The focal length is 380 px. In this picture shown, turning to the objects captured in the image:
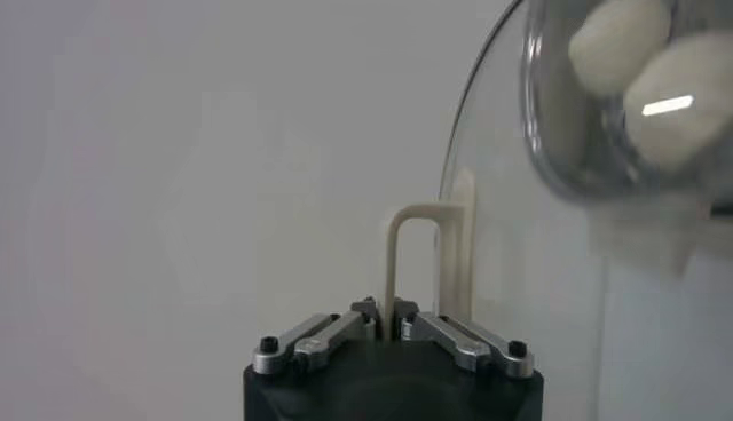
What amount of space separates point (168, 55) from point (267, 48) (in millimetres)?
160

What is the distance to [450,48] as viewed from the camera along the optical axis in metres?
0.556

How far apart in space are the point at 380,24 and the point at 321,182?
254 millimetres

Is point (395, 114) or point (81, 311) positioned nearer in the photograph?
point (395, 114)

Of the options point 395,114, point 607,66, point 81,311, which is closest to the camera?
point 607,66

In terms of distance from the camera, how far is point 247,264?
1.922ft

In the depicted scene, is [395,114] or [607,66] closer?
[607,66]

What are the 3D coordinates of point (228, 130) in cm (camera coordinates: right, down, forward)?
(-21.8, -12.6, 58.5)

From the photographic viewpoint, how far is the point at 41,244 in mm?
611

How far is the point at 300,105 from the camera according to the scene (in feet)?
1.889

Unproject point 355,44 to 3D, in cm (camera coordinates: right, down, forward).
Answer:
(-1.9, -25.4, 56.7)

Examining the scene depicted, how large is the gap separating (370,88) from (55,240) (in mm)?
566

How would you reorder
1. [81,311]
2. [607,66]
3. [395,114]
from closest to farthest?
[607,66], [395,114], [81,311]

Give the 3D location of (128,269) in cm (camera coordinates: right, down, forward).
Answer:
(-38.6, 9.3, 60.3)

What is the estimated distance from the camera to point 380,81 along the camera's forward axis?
565 mm

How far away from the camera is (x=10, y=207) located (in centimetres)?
61.2

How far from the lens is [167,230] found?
59.6 centimetres

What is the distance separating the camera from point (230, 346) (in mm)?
590

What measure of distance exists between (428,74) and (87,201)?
57.8 cm

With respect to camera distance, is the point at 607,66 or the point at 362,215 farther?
the point at 362,215

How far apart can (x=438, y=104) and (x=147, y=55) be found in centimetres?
46.4

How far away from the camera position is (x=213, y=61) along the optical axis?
58.5 centimetres

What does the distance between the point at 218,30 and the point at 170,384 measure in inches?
22.34
